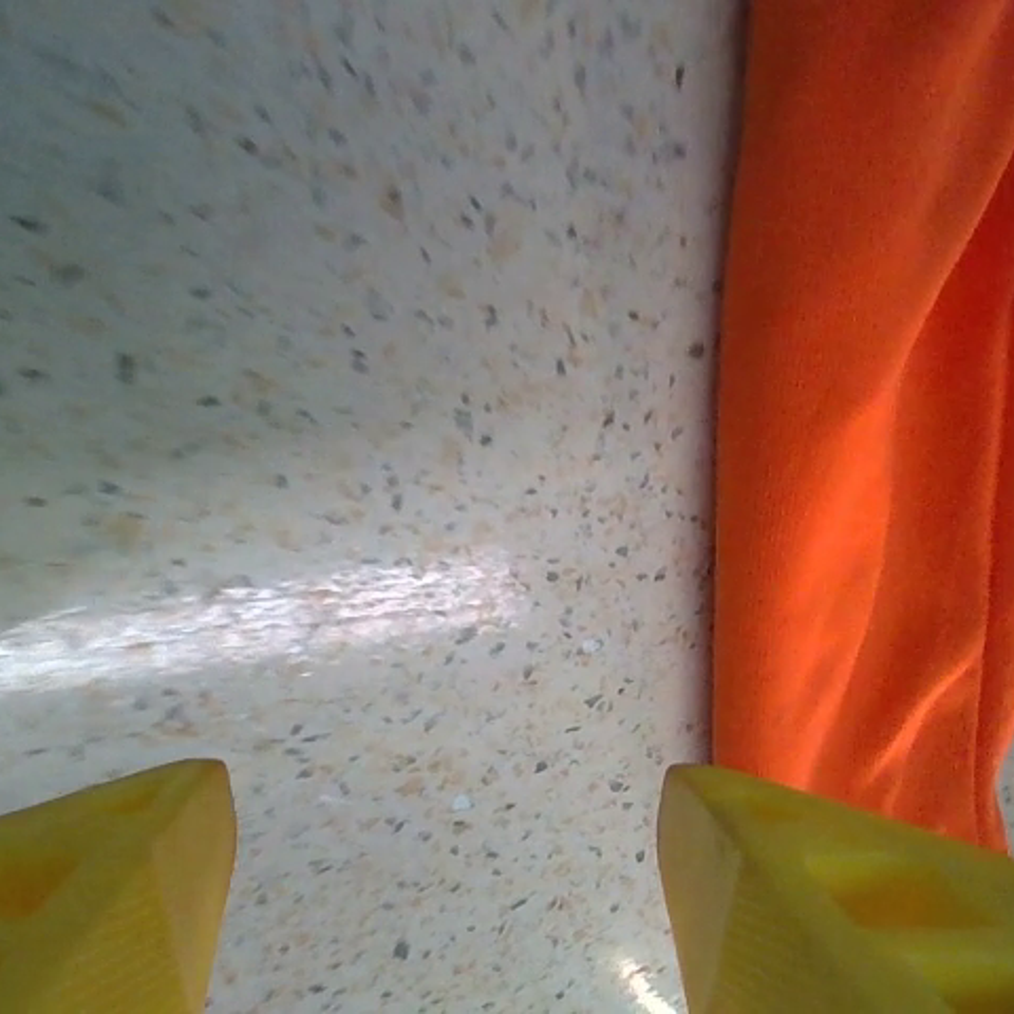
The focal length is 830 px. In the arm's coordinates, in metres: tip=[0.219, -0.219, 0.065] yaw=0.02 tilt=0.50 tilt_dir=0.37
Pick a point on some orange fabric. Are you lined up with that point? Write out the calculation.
Orange fabric: at (913, 476)
Where the gripper would land: (299, 619)
Offset right in the picture ≈ 0.150 m
Offset up in the picture ≈ 0.008 m
Picture right, in the arm's axes = (cos(yaw), sin(yaw)) = (cos(0.02), sin(0.02)) = (1.000, 0.020)
Picture up, in the arm's axes = (-sin(yaw), cos(yaw)) = (-0.020, 1.000)
Move = offset right · picture right + offset up · picture up = 0.150 · (1.000, 0.020) + 0.008 · (-0.020, 1.000) = (0.150, 0.011) m
Target = tip + move = (0.219, -0.219) + (0.150, 0.011) = (0.369, -0.208) m
Distance to move = √(0.150² + 0.011²) = 0.150 m
Lined up (within 0.02 m)? 0.150 ≥ 0.02, so no
